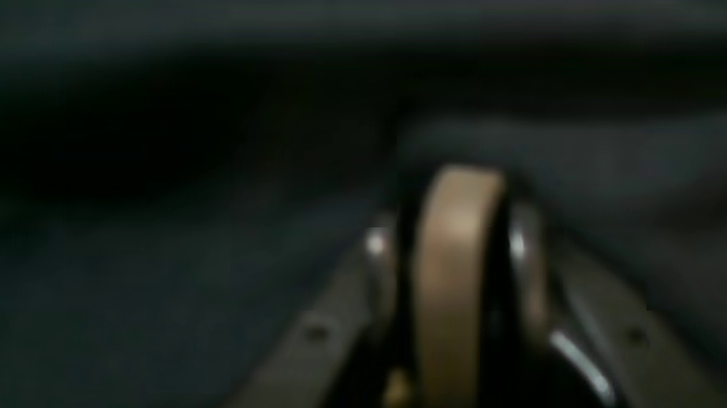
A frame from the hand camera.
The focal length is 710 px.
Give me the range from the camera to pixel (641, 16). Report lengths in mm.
around 140 millimetres
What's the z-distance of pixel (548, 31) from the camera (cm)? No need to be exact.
around 14 centimetres
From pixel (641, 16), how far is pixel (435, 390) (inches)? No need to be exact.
around 4 inches
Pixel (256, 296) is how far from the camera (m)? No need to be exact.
around 0.15 metres
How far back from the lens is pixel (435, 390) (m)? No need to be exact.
around 0.09 metres
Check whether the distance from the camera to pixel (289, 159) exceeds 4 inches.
yes
